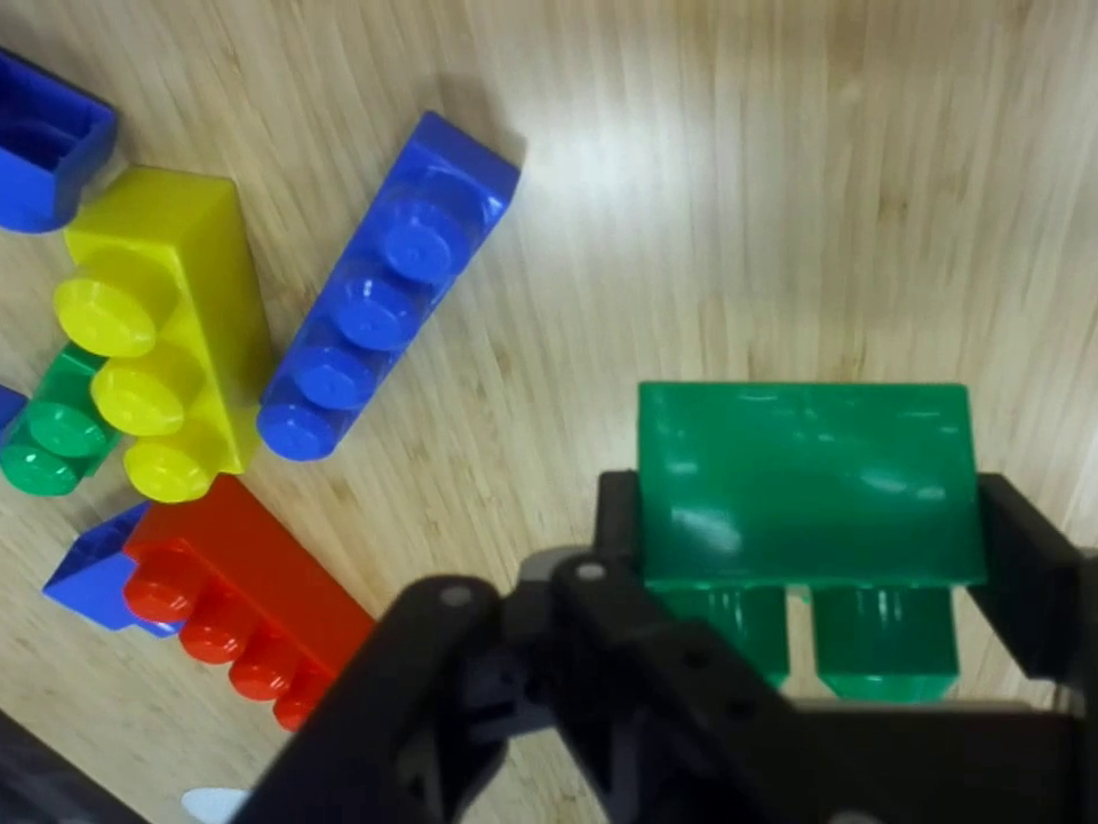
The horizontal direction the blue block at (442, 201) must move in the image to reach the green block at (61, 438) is left.
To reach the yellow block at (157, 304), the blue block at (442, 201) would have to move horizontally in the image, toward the left.
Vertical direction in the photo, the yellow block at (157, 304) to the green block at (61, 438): down.
